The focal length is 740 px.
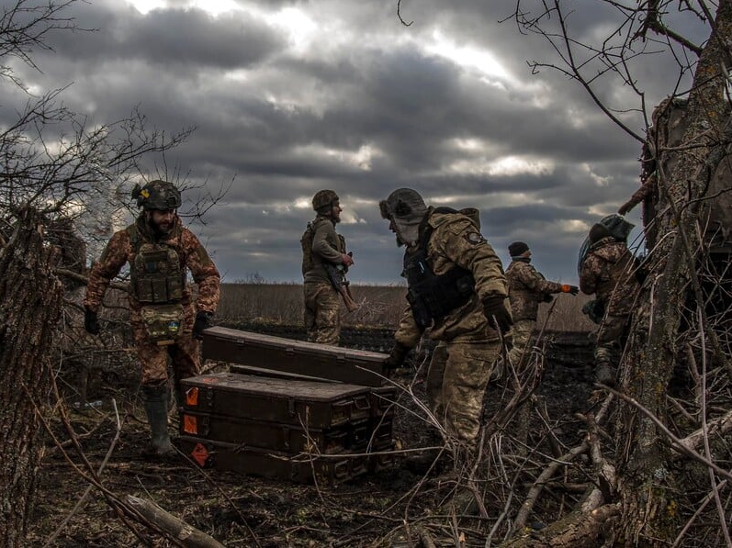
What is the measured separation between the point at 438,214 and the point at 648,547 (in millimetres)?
3174

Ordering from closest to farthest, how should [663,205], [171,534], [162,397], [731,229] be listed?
1. [171,534]
2. [663,205]
3. [162,397]
4. [731,229]

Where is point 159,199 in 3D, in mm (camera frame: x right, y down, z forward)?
(-1679, -604, 5979)

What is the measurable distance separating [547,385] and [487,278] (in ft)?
22.2

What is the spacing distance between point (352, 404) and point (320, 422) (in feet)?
1.09

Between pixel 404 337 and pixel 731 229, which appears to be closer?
pixel 404 337

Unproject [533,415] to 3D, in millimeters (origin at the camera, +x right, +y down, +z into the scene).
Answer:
(1897, 1605, 8354)

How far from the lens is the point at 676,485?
2.85 meters

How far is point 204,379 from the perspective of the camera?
5.68 meters

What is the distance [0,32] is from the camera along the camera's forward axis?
24.1 ft

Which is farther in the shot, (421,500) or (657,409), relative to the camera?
(421,500)

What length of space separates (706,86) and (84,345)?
691 cm

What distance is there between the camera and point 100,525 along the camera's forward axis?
4.21 metres

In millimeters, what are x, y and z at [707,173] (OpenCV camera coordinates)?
(1242, -364, 2676)

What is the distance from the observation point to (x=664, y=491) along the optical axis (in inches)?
109

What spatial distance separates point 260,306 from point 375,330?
8.76 meters

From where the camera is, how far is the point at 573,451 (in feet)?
12.0

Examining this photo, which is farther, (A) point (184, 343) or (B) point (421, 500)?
(A) point (184, 343)

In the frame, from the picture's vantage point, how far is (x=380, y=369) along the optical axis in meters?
5.47

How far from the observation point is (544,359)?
2.79m

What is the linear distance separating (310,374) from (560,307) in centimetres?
1731

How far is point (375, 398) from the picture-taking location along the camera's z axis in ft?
18.2

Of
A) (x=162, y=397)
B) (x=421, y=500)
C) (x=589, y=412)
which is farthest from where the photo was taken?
(x=162, y=397)
